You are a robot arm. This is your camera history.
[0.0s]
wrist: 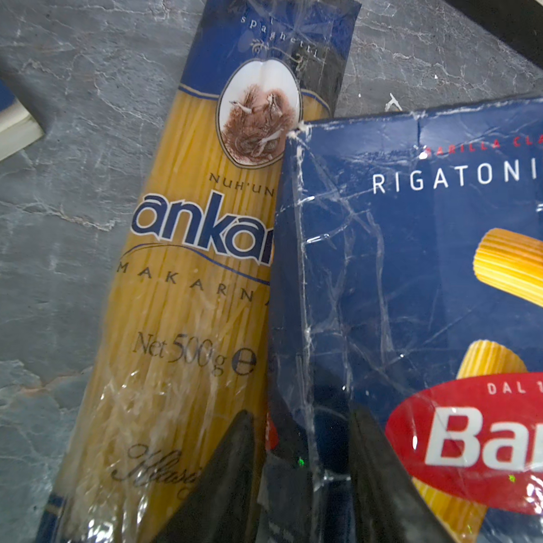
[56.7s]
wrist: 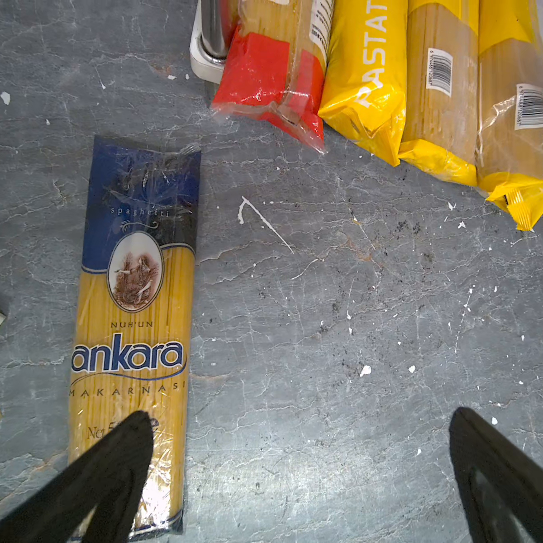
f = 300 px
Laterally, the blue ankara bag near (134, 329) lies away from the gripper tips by twelve centimetres to the left.
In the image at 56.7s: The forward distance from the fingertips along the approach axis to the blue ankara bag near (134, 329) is eleven centimetres.
